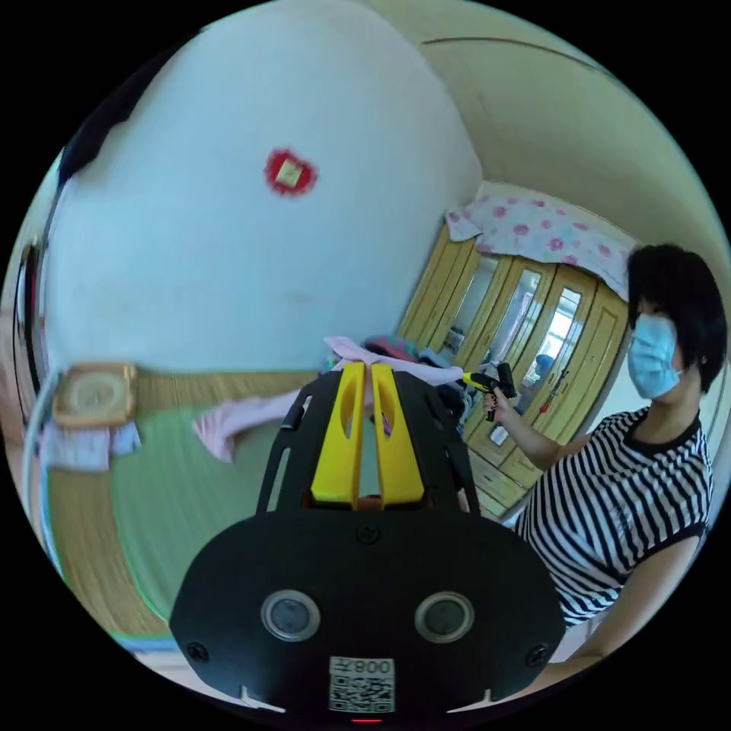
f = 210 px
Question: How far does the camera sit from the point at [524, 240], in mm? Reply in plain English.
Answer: The depth of the point at [524, 240] is 1432 millimetres.

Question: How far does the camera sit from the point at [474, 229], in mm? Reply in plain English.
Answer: The depth of the point at [474, 229] is 1723 millimetres.

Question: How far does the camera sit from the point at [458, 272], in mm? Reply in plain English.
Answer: The depth of the point at [458, 272] is 1866 millimetres.

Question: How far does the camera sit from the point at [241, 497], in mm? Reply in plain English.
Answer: The depth of the point at [241, 497] is 520 millimetres.

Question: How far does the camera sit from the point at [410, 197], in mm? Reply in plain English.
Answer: The depth of the point at [410, 197] is 1433 millimetres.

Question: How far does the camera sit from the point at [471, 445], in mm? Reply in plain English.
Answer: The depth of the point at [471, 445] is 1796 millimetres.

